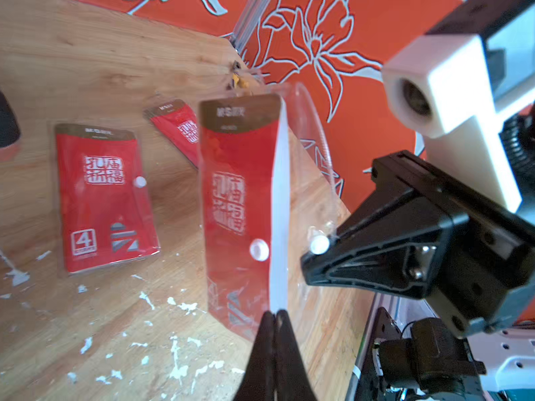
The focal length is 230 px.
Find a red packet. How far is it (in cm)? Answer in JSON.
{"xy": [109, 233], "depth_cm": 23.1}
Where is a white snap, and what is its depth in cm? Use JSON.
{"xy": [258, 248], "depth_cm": 13.0}
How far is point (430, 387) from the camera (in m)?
0.314
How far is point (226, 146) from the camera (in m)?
0.136
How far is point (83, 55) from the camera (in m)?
0.322
